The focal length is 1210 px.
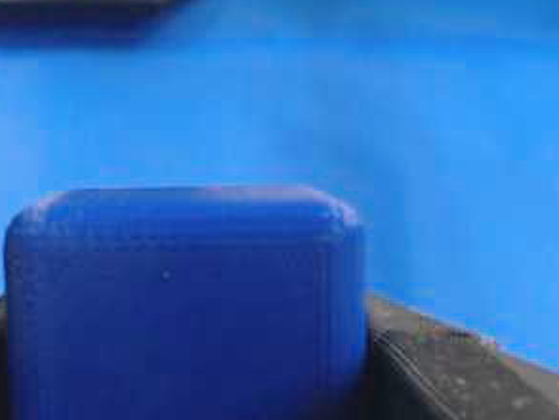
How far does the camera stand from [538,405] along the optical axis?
113mm

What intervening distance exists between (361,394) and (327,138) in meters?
0.41

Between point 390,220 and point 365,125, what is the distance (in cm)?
6.0

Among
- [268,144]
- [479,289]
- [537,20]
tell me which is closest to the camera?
[479,289]

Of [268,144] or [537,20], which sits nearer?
[268,144]

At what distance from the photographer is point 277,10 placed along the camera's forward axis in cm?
60.9

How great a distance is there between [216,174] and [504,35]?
0.594ft

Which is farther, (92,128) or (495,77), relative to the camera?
(495,77)

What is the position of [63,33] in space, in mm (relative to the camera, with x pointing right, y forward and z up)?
(-105, 589, 86)

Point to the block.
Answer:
(186,365)

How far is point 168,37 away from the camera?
594 millimetres

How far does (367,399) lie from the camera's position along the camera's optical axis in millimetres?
148

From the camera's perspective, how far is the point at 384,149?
556 mm

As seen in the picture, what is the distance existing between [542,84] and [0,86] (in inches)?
10.17

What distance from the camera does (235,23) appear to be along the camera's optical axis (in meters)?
0.60

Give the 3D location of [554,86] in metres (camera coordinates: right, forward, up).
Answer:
(0.131, 0.601, 0.059)

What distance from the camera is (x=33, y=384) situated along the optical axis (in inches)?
5.51

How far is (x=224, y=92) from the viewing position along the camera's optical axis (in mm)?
573
